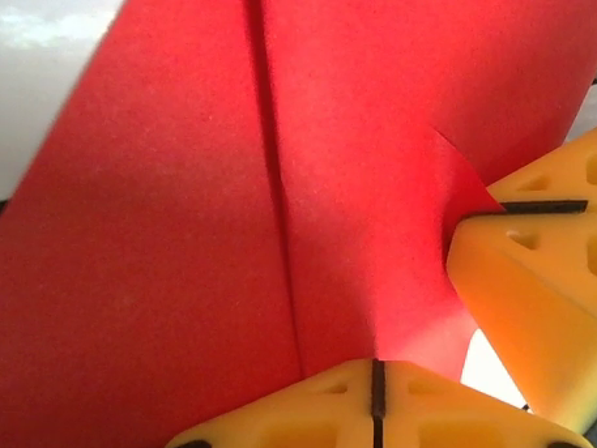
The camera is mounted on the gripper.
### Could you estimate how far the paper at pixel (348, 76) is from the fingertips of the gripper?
Approx. 5.6cm

